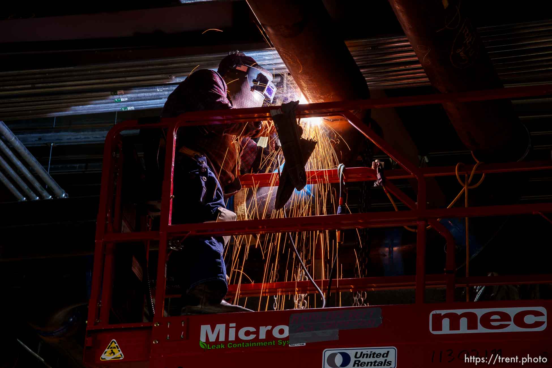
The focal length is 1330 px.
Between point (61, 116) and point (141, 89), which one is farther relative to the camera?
point (61, 116)

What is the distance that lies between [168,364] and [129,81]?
20.0 feet

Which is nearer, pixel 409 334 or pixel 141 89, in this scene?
pixel 409 334

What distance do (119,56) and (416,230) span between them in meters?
3.15

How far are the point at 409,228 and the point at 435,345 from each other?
2.15 meters

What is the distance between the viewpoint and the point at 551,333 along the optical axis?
20.1 feet

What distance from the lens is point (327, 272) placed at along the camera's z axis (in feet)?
41.1

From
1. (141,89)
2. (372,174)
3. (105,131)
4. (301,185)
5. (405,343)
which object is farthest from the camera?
(105,131)

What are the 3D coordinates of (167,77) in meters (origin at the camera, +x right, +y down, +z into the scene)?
(-1.00, -0.99, 12.30)

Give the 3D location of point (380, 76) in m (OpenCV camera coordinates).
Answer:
(0.91, -0.94, 11.60)

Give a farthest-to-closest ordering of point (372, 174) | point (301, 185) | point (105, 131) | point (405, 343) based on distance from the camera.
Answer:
point (105, 131) → point (372, 174) → point (301, 185) → point (405, 343)

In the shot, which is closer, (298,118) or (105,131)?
(298,118)

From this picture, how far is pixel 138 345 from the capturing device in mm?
6895

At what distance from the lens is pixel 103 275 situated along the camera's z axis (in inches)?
294

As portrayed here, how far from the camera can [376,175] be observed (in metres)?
9.32

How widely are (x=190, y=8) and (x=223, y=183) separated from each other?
8.11 feet

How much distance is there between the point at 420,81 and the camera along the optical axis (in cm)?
1170

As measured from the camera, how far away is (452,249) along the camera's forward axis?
8398 mm

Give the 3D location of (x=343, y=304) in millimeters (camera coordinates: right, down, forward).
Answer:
(787, 1395, 15414)

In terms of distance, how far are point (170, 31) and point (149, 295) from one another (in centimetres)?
454

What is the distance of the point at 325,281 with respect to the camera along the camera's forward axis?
10805mm

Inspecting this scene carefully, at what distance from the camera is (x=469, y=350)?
6242 millimetres

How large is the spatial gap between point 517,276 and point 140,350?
2712 millimetres
